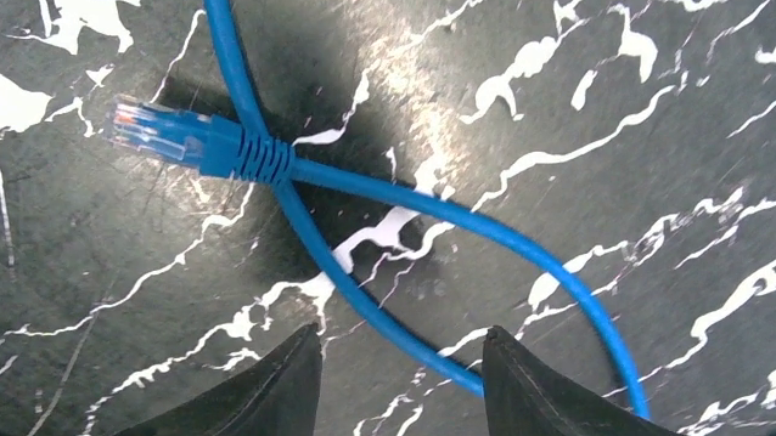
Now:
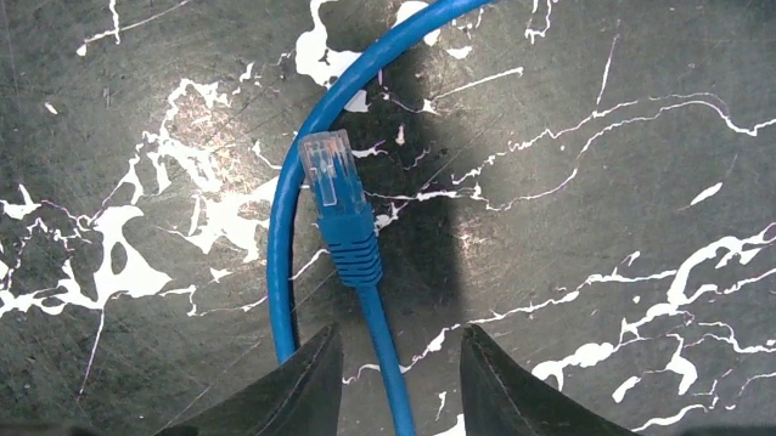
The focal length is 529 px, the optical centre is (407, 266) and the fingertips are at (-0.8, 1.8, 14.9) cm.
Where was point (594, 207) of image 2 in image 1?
out of view
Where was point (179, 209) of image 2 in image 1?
[23, 6]
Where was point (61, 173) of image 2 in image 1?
out of view
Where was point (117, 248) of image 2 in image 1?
out of view
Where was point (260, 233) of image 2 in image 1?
[126, 12]
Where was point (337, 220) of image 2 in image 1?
out of view
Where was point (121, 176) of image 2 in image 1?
out of view
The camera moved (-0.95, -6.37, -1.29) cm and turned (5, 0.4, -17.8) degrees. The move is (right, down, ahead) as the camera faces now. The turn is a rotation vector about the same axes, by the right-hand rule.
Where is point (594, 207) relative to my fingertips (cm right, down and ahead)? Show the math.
In image 1: out of view, so can't triangulate
Estimated depth ≈ 15.7 cm
Right of the camera = (x - centre x) × depth / focal length = (594 - 407) × 15.7 / 529 = 5.5 cm
Down from the camera = (y - centre y) × depth / focal length = (207 - 266) × 15.7 / 529 = -1.8 cm
Offset = (right, down, depth) - fingertips = (5.5, -1.8, 15.7) - (-0.8, 1.8, 14.9) = (6.3, -3.6, 0.8) cm
Would closing now pinch that exact spot? no
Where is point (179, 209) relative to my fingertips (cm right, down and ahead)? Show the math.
In image 1: (23, 6)
Lens distortion: small
Corrected for the turn = (23, 6) rotated by (-5, -0.4, 17.8) degrees = (122, -40)
Parallax in y = -40 - 209 = -249 px
Pixels from centre = -40 - 266 = -306 px
Depth = (focal length × move down - pixels from centre × move ahead) / parallax = (529 × (-6.37) - (-306) × (-1.29)) / (-249) = (-3369.73 - 394.74) / (-249) = -3764.47 / (-249) = 15.1 cm
Right of the camera = (x - centre x) × depth / focal length = (179 - 407) × 15.1 / 529 = -6.5 cm
Down from the camera = (y - centre y) × depth / focal length = (209 - 266) × 15.1 / 529 = -1.6 cm
Offset = (right, down, depth) - fingertips = (-6.5, -1.6, 15.1) - (-0.8, 1.8, 14.9) = (-5.7, -3.4, 0.2) cm
Would closing now pinch that exact spot? no
